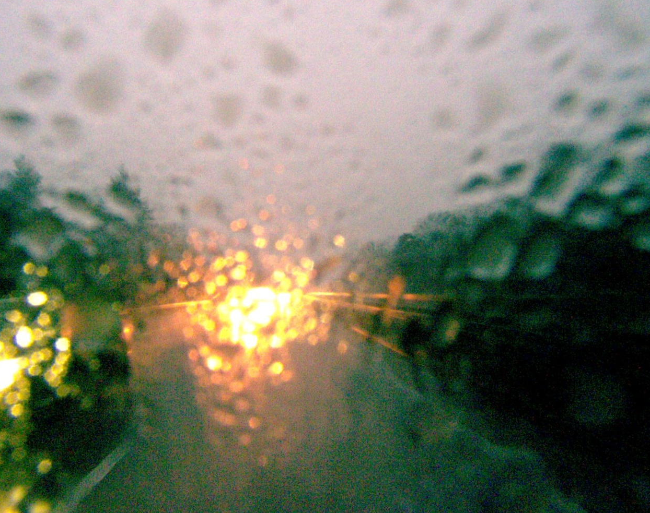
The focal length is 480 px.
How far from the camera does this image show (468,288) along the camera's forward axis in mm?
76832

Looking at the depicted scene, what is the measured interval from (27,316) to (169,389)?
2691mm

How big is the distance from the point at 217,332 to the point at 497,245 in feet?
177

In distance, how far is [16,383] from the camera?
491 centimetres

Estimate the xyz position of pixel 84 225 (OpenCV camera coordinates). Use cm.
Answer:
(-3193, -401, 6047)

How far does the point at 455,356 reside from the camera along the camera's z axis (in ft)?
32.8

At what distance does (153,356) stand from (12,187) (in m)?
56.9

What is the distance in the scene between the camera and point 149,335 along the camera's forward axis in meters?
18.8

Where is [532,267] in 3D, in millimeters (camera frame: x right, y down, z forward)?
(27752, 1841, 68034)

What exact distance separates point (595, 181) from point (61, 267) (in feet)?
156

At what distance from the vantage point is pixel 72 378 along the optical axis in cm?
584

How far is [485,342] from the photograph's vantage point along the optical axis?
8669mm

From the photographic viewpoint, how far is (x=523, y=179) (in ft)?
218

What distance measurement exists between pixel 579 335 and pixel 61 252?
27.6m

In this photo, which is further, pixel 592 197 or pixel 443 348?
pixel 592 197

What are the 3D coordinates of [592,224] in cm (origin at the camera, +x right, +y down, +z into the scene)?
(2668, -293, 5162)

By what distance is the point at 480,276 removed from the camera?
75.5m

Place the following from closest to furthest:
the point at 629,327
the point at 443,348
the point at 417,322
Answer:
the point at 629,327 → the point at 443,348 → the point at 417,322

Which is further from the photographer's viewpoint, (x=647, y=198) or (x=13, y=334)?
(x=647, y=198)

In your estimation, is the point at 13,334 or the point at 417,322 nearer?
the point at 13,334

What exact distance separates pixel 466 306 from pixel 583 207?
154 ft

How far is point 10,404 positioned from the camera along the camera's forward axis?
4.76 m

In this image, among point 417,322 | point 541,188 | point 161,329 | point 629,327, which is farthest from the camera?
point 541,188
